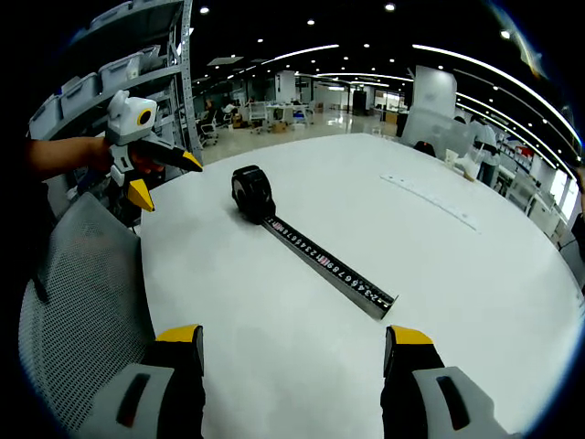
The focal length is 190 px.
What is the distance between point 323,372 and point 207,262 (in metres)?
0.205

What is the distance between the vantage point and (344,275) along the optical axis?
8.83 inches

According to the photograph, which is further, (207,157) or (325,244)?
(207,157)

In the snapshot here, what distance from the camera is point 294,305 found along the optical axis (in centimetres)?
20.5

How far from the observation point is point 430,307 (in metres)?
0.189

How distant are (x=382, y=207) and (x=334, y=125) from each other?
4880 millimetres

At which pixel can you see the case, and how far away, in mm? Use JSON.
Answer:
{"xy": [251, 192], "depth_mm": 291}

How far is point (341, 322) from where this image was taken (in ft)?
0.616

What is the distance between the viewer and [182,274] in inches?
9.22

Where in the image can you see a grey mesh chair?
(78, 310)

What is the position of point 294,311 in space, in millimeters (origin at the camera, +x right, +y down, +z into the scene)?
(-1, 86, 200)

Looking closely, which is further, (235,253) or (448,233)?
(448,233)

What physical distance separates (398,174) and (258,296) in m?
0.532

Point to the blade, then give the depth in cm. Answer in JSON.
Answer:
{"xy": [331, 268], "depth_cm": 23.5}

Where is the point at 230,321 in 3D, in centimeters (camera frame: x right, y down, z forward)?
(-7.1, 9.6, 18.8)

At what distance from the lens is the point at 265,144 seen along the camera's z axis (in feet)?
11.071

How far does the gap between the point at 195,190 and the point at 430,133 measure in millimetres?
1215

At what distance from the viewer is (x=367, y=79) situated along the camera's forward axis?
4285 millimetres

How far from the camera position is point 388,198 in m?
0.395

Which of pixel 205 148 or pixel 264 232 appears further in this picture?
pixel 205 148
